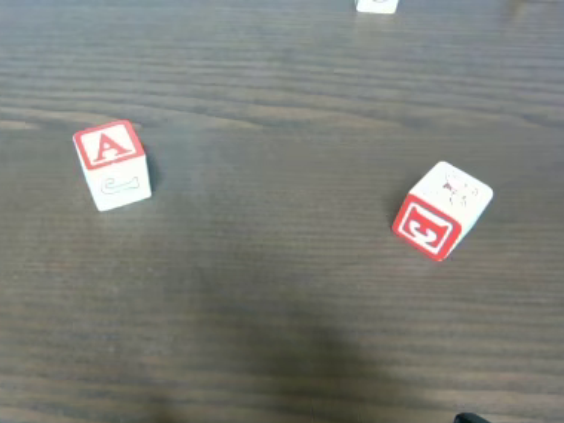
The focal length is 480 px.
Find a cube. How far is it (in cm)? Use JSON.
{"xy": [447, 201], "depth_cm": 22.1}
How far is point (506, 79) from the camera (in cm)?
32.3
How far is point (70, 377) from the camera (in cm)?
20.3
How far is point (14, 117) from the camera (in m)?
0.29
